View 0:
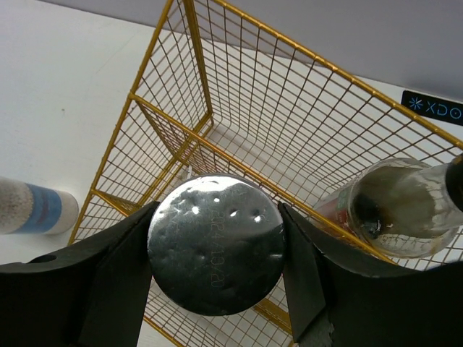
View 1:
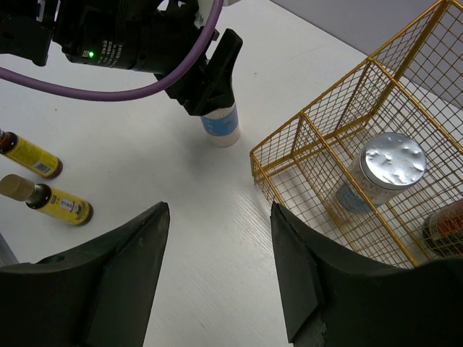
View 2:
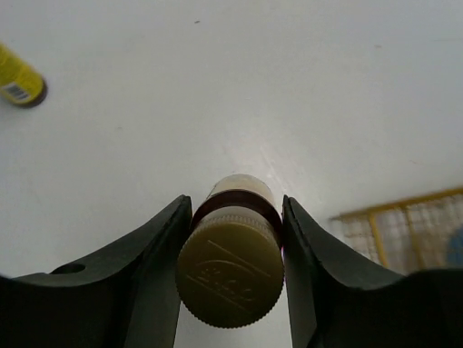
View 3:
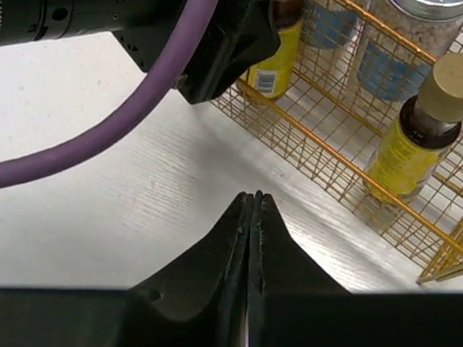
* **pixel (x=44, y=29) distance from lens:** 19.7 cm
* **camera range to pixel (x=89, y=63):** 47.1 cm
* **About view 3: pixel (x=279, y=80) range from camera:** 37.3 cm
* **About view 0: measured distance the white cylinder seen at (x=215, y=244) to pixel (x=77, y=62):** 44.2 cm
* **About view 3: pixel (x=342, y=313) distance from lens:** 3.3 cm
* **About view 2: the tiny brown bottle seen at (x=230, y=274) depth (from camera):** 10.3 cm
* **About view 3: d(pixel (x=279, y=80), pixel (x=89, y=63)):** 19.7 cm
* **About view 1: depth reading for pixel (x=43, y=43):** 20.7 cm
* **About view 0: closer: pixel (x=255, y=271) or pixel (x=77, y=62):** pixel (x=255, y=271)
